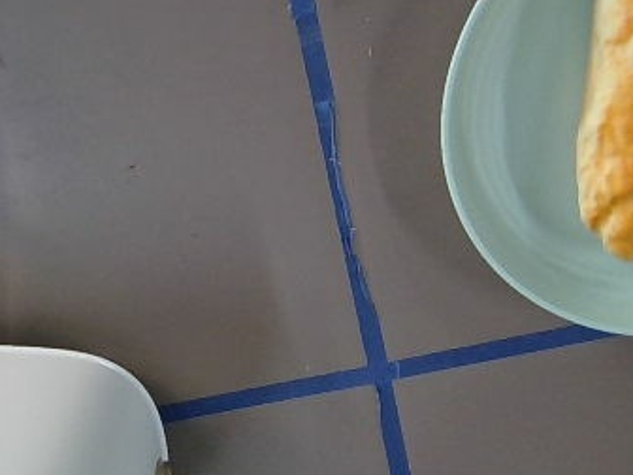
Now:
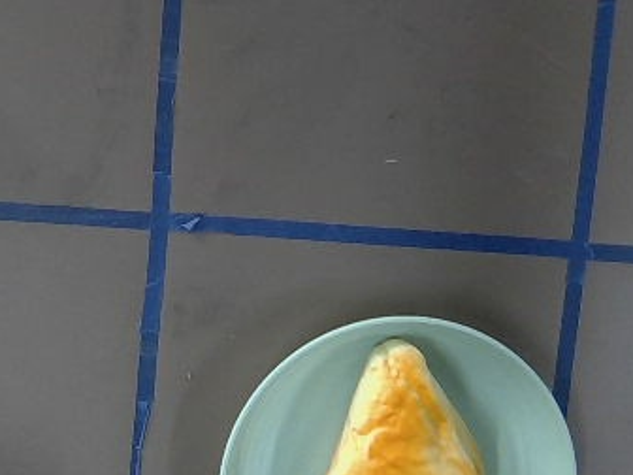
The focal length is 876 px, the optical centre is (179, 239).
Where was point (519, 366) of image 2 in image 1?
out of view
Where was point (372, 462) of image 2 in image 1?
out of view
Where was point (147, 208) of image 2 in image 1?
out of view
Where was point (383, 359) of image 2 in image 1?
out of view
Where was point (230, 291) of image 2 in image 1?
out of view
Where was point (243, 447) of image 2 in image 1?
[464, 115]
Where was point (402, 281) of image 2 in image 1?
out of view
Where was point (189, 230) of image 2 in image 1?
out of view
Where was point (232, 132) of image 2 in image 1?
out of view
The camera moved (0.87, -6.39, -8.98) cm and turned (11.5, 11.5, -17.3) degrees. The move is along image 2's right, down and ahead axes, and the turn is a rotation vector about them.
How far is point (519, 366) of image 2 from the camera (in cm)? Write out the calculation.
In image 1: out of view, so can't triangulate
Estimated depth ≈ 47.2 cm
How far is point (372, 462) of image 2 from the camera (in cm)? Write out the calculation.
In image 1: out of view, so can't triangulate
Estimated depth ≈ 45.4 cm
